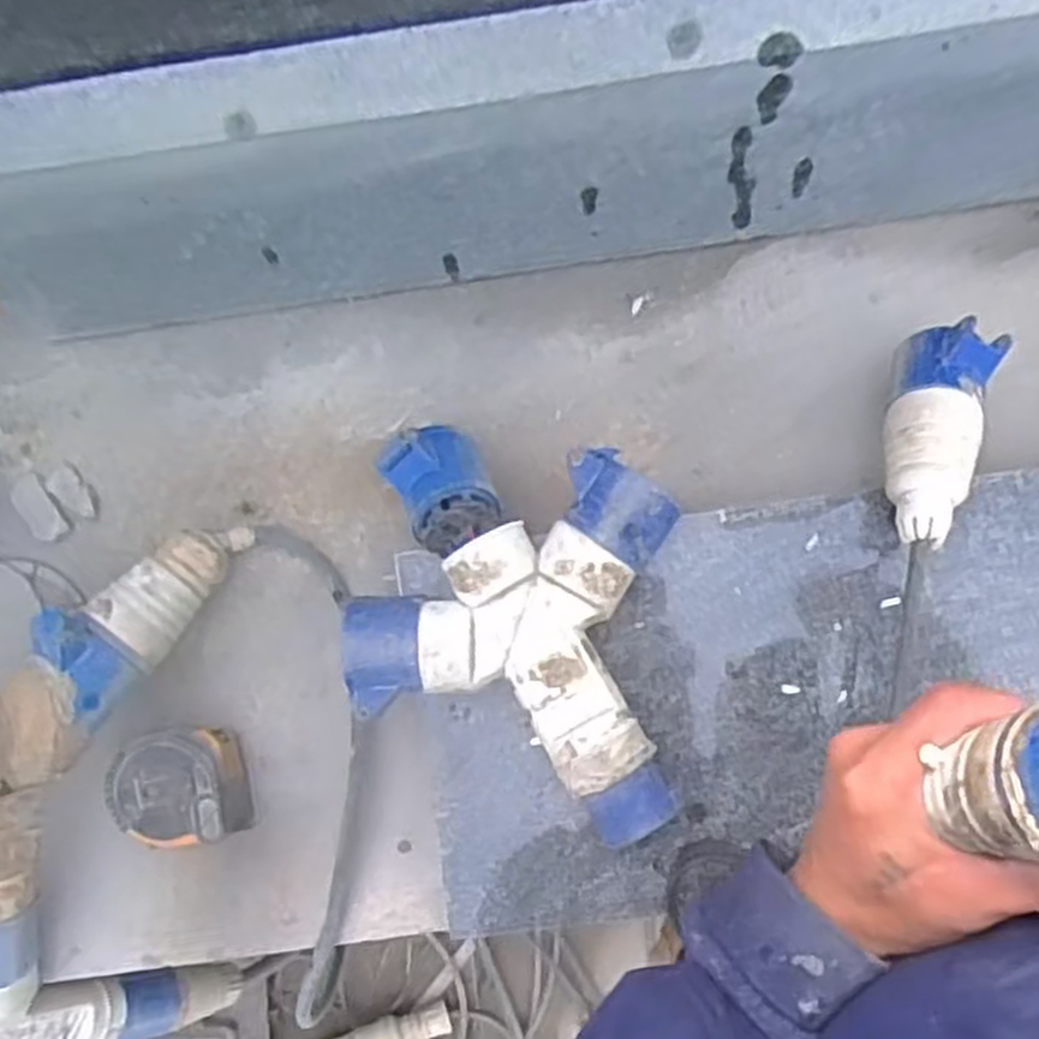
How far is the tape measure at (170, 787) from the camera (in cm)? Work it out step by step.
Opposite edges: (105, 788), (252, 788)
Real size ≈ 8.5 cm
Size in the image = 252 - 105 = 147 px
Focal length ≈ 950 px
Depth = focal length · real size / size in the image = 950 · 8.5 / 147 = 54.9 cm
